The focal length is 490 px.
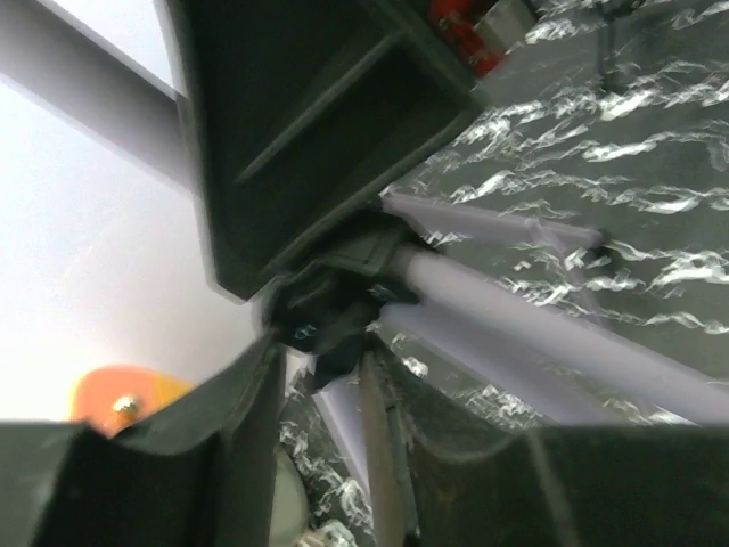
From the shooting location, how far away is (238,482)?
7.0 centimetres

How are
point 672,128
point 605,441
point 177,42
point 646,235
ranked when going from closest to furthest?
point 605,441 < point 177,42 < point 646,235 < point 672,128

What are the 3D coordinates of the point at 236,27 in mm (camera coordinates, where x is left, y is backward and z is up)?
(24, -92, 47)

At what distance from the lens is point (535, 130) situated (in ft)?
1.742

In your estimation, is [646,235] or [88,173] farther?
[88,173]

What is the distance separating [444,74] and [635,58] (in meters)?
0.481

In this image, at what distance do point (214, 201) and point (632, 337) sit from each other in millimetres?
334

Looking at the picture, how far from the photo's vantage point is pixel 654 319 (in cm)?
35.1

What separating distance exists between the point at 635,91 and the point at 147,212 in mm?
503

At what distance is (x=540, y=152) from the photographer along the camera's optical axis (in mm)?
511

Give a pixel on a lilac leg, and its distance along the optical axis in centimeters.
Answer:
(538,331), 12.5 centimeters

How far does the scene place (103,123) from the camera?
0.105 meters

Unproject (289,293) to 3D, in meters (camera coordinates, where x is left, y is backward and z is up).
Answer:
(0.021, -0.138, -0.006)

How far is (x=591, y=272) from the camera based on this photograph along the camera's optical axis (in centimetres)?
40.3

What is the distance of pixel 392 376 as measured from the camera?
0.102m

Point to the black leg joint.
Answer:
[327,313]

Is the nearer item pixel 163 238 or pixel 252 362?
pixel 252 362

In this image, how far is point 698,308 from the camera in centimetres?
33.5

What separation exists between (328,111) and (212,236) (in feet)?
0.139
